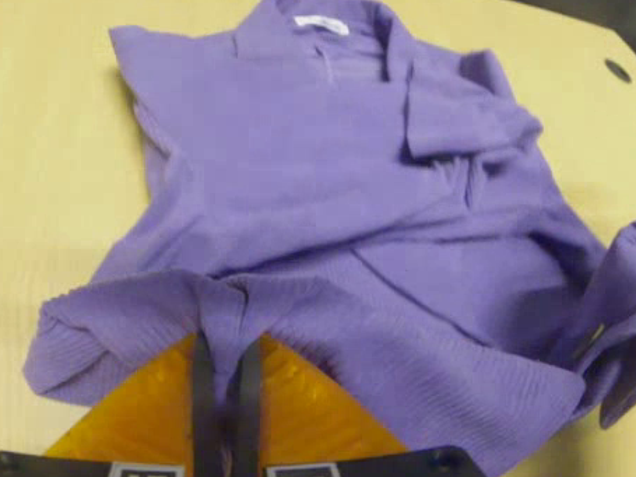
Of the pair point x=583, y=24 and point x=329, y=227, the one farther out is point x=583, y=24.
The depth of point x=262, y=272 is 257 mm.
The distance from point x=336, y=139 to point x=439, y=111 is 91 mm.
